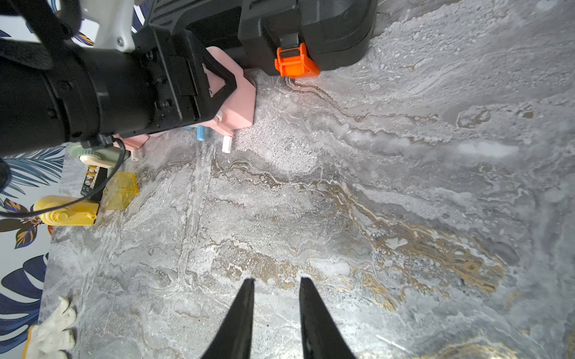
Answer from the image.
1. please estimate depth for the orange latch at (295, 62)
21.1cm.
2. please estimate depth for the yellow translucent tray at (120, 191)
36.2cm.
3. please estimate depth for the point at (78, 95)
14.3cm.
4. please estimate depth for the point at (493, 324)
13.7cm.
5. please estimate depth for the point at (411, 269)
16.4cm.
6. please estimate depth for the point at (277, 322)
20.9cm.
